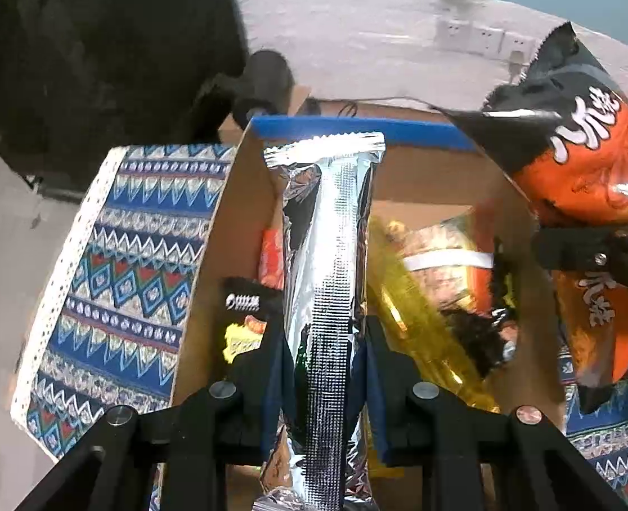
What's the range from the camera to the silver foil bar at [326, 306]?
Somewhere near 10.7 cm.

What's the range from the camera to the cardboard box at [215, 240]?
Somewhere near 23.0 cm.

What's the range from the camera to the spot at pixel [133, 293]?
Somewhere near 33.1 cm.

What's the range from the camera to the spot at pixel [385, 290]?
Somewhere near 20.7 cm.

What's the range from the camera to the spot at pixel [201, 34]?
Somewhere near 60.1 cm.

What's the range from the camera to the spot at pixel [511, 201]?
Somewhere near 23.7 cm.

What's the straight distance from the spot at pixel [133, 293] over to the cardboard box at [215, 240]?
Just about 16.9 cm.

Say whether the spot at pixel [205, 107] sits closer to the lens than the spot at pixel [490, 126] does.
No.

